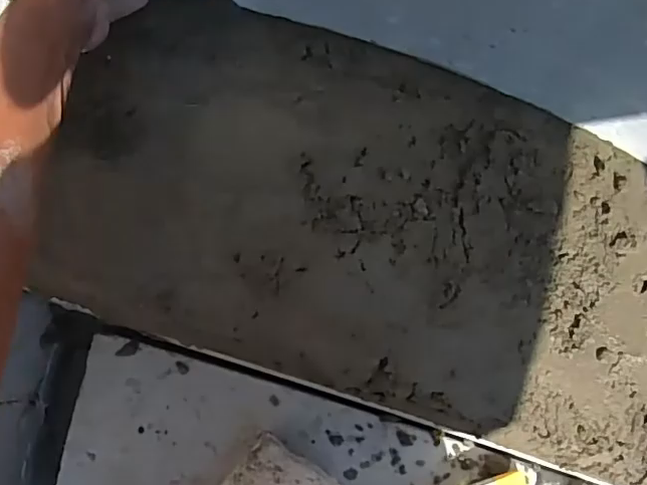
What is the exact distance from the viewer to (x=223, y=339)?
0.416m

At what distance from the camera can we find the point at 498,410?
413 mm

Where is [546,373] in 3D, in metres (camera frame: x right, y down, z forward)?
(0.164, 0.086, 0.421)

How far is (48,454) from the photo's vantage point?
1.951 feet

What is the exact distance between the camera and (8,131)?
24.7 centimetres

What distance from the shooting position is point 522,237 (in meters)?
0.439

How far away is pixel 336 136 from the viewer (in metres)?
0.446

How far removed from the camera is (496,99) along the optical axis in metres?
0.465

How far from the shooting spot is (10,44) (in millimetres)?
261

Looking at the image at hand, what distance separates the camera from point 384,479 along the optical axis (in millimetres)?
546
